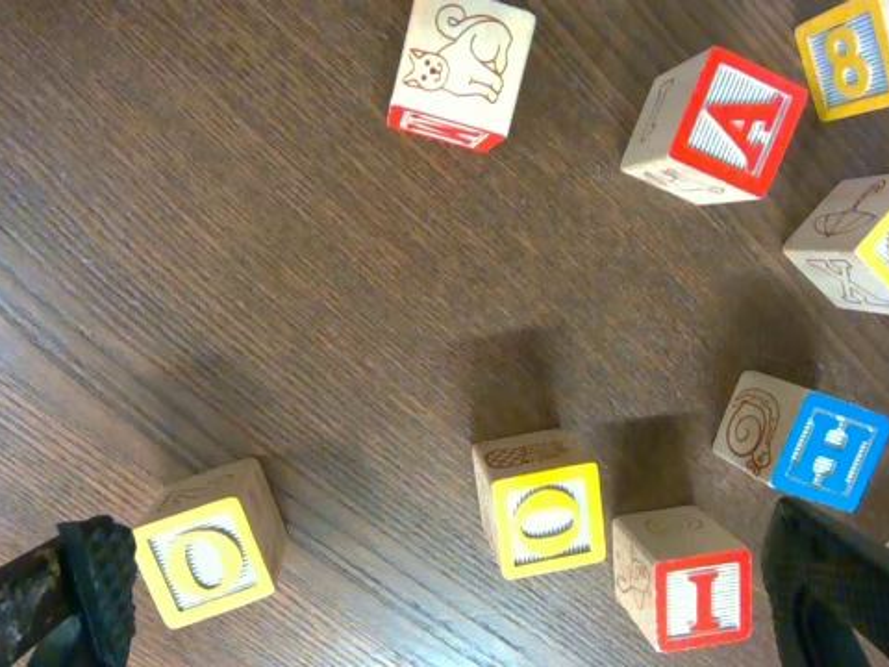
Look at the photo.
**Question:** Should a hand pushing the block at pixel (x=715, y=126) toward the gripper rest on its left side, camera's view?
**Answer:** no

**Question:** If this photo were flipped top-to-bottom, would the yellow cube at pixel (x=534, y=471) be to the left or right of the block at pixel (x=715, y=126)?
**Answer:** left

